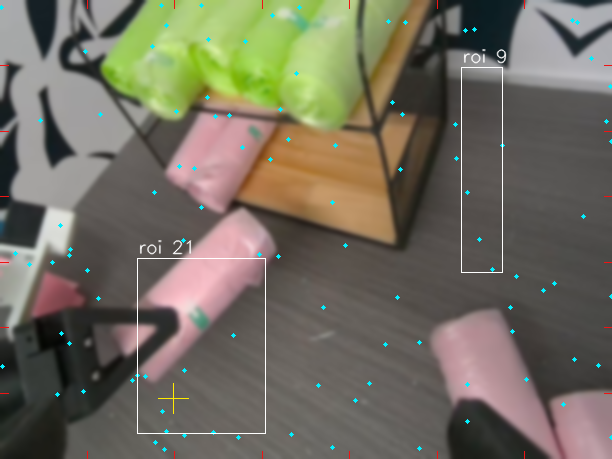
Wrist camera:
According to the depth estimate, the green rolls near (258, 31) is 29.9 cm from the camera.
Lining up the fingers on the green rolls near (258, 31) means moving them 0.6 cm to the left and 4.7 cm up.
